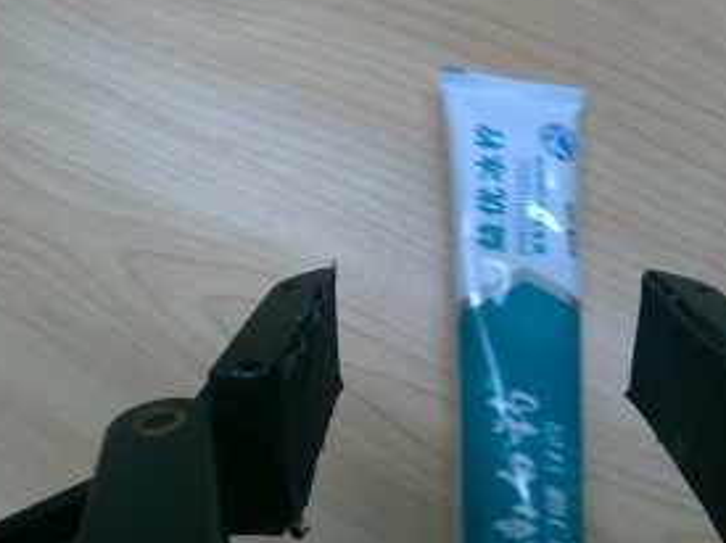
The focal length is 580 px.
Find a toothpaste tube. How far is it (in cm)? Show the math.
Location: (510, 117)
Endpoints: (458, 329), (579, 329)
Apparent size = 579 - 458 = 121 px
Actual size ≈ 3.3 cm
Depth = focal length × actual size / apparent size = 580 × 3.3 / 121 = 15.8 cm
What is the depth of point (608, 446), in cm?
16.5
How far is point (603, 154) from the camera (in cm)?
18.4
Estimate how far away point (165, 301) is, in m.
0.17
